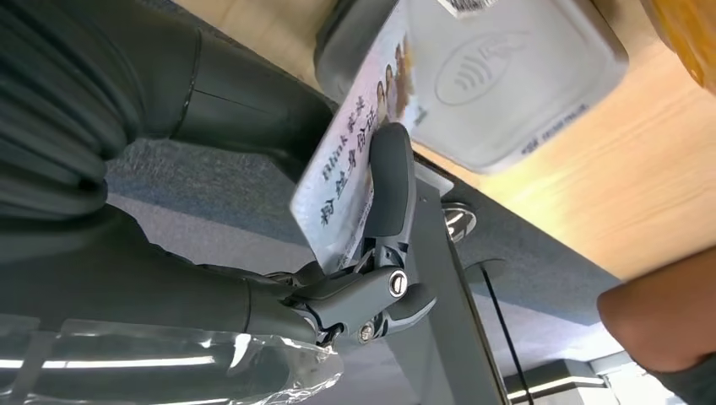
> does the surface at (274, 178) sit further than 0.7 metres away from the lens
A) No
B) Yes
B
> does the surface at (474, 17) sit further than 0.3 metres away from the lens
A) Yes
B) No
B
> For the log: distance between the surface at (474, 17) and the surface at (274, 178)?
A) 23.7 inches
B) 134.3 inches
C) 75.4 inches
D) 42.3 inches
D
